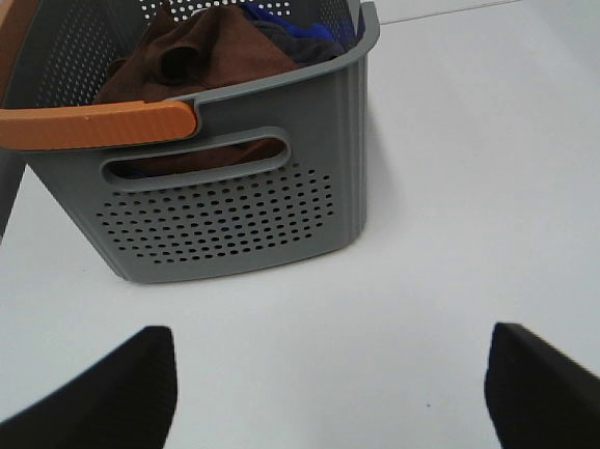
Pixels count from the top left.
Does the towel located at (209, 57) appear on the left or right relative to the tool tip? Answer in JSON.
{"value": "left"}
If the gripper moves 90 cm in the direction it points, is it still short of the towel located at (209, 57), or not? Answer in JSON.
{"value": false}
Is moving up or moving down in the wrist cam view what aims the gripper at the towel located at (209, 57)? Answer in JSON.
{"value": "up"}
